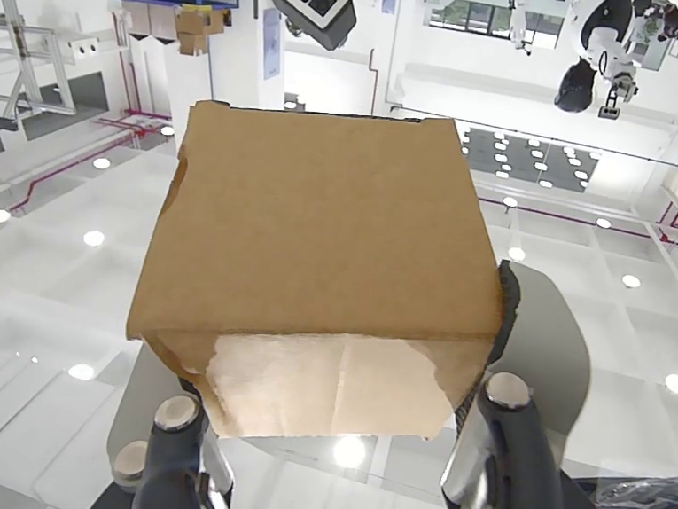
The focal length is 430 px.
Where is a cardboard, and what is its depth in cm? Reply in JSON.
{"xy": [320, 280], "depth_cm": 9.5}
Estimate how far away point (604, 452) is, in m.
3.973
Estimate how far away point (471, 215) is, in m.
0.110
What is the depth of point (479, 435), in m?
0.083
